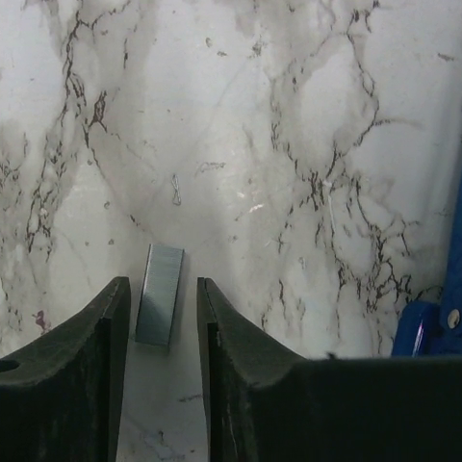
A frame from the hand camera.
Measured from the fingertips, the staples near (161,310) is 0.9 centimeters away.
